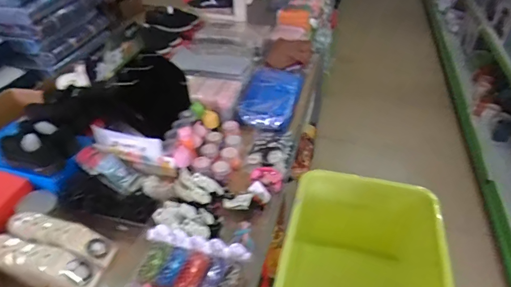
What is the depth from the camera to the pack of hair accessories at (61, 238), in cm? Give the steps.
Edges: (10, 217), (114, 254)
Actual size across the line of sight: about 29.1 cm
Apparent size = sqrt((114 - 10)^2 + (254 - 217)^2) = 110 px
Focal length: about 350 px
Depth = focal length * actual size / apparent size = 350 * 29.1 / 110 = 92.6 cm
